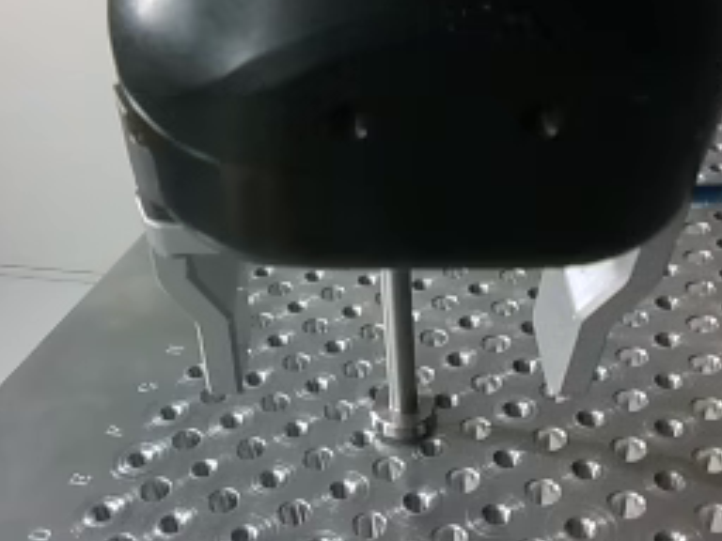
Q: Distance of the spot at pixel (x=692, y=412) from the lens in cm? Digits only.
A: 23.9
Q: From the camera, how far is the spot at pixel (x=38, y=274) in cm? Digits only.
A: 168.6
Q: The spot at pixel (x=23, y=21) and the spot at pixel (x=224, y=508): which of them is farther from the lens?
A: spot at pixel (x=23, y=21)
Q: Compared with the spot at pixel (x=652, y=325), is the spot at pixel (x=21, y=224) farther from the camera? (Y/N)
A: Y.
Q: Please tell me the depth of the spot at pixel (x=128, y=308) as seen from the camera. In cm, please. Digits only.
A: 30.6
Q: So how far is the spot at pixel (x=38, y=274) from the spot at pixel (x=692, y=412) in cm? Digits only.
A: 162.3
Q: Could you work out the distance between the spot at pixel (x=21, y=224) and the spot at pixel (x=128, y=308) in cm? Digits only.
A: 143.6
